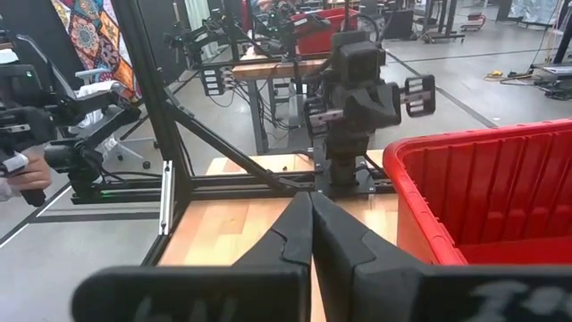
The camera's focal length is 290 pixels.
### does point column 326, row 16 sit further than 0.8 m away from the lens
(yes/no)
yes

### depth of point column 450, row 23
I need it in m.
5.50

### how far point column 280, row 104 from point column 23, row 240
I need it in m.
2.43

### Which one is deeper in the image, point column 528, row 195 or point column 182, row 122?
point column 182, row 122

